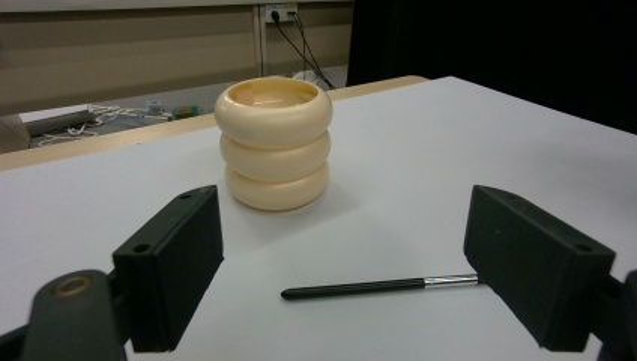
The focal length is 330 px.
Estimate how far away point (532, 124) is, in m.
0.48
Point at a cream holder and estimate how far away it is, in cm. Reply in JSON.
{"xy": [272, 110], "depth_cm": 25.1}
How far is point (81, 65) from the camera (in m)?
1.28
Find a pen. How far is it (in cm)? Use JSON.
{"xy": [463, 280], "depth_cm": 23.7}
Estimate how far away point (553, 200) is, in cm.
33.0
